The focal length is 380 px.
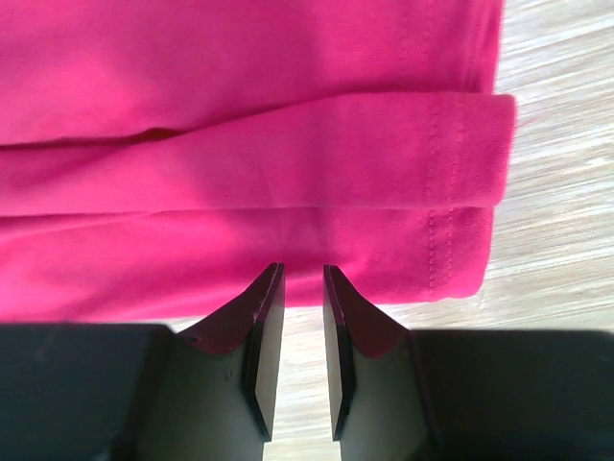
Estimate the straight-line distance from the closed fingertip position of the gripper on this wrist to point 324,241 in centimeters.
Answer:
1.6

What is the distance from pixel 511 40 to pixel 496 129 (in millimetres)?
29

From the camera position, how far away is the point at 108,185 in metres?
0.127

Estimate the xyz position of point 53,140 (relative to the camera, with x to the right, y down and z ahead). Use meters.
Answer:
(-0.088, -0.031, 0.128)

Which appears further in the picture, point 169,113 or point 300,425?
point 300,425

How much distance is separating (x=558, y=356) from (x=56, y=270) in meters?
0.183

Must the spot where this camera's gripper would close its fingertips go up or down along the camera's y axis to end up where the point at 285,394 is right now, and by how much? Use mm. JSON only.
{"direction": "down", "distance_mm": 76}

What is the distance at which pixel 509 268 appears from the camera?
16.3 cm

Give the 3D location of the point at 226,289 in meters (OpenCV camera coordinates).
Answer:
(-0.035, 0.025, 0.160)

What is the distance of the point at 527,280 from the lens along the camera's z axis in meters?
0.167

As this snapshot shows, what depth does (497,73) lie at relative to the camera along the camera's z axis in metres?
0.122

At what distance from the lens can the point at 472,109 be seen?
0.113m

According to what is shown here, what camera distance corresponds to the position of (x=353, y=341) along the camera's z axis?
0.076 meters

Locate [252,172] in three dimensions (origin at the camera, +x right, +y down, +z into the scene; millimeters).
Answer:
(-18, -19, 124)

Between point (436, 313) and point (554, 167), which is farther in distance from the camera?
point (436, 313)

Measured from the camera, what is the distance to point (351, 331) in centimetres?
8.3

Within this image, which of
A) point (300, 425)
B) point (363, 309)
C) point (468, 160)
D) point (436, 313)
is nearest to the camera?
point (363, 309)

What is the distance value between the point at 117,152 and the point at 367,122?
8.3 centimetres

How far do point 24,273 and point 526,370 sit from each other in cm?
19.2

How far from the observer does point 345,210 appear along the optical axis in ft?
0.463

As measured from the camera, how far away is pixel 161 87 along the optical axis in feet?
0.383

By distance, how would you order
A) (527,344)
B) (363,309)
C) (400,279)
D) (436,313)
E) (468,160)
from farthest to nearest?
(436,313) > (400,279) > (468,160) > (363,309) > (527,344)

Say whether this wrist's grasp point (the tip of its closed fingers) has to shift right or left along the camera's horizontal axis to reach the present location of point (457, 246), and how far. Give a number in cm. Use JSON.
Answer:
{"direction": "right", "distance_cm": 5.8}

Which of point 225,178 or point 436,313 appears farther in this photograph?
point 436,313

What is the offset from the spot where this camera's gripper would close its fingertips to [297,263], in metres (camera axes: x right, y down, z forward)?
(-0.002, -0.004, 0.007)

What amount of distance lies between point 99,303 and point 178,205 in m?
0.074

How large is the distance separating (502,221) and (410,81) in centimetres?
7.2
